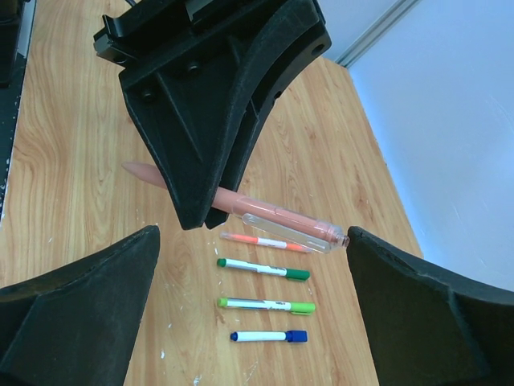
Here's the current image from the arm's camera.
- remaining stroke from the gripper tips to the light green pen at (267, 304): 0.06m
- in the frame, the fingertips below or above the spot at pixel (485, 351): above
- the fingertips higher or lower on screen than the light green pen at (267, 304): higher
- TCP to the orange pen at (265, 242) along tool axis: 0.14m
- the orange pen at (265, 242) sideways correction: right by 0.02m
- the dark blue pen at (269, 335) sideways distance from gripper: right by 0.02m
